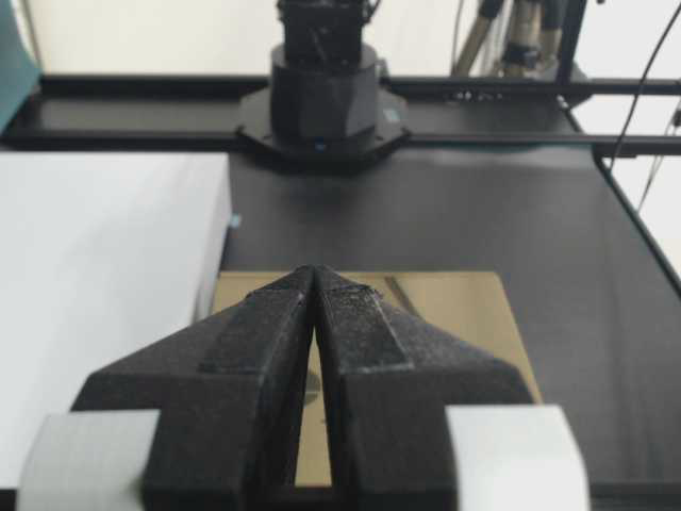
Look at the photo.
farther target (the surface at <63, 149>, the surface at <518, 230>): The surface at <63, 149>
the surface at <297, 50> depth: 598 millimetres
depth of the black frame rail at <629, 145>: 726 millimetres
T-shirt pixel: Not in view
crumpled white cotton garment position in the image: No crumpled white cotton garment visible
